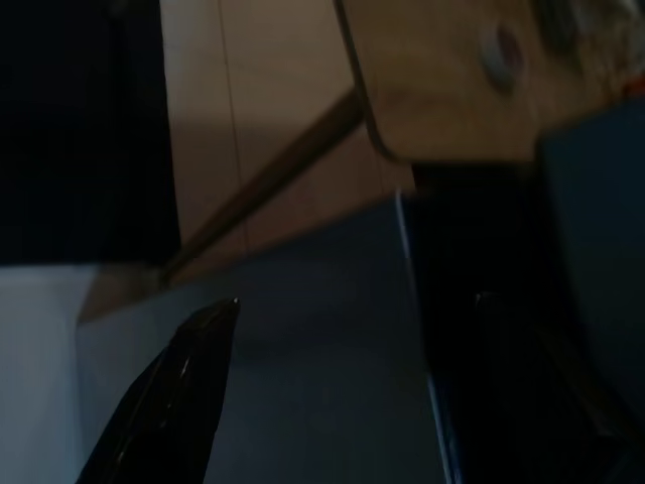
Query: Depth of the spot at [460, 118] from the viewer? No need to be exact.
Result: 49cm.
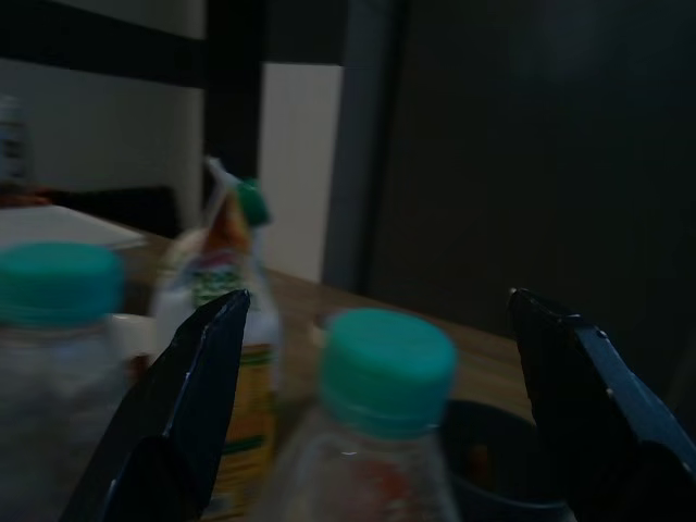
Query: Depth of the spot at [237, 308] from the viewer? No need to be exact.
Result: 10cm.
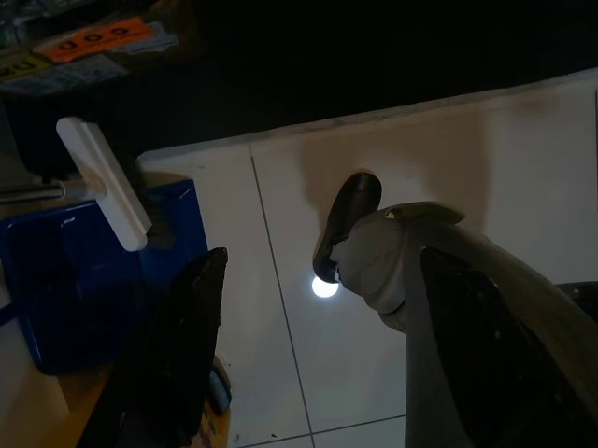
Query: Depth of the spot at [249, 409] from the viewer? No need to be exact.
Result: 74cm.
